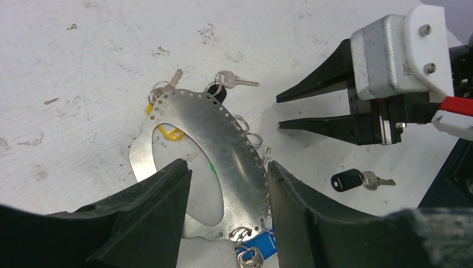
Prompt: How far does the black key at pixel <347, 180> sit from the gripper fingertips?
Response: about 8.1 inches

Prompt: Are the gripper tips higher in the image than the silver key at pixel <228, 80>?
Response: no

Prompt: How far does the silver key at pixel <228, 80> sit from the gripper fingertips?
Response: about 6.7 inches

